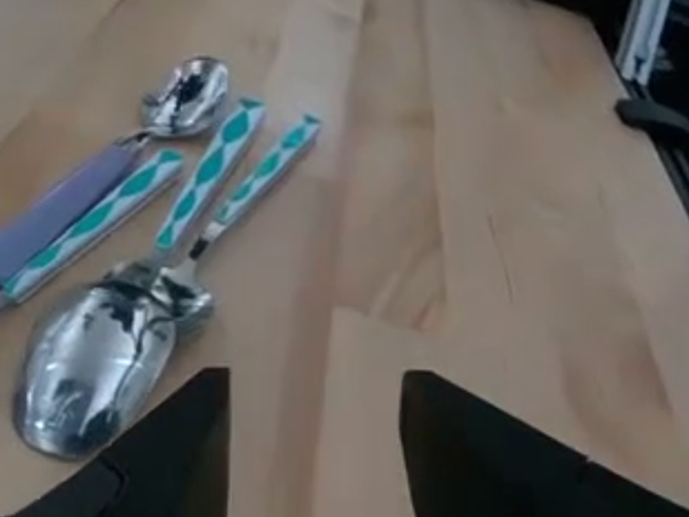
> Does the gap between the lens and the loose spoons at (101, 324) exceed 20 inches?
no
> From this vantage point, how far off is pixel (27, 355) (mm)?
200 millimeters
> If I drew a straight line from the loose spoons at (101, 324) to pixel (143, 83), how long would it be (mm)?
164 millimeters
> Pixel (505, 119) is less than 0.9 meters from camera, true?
yes
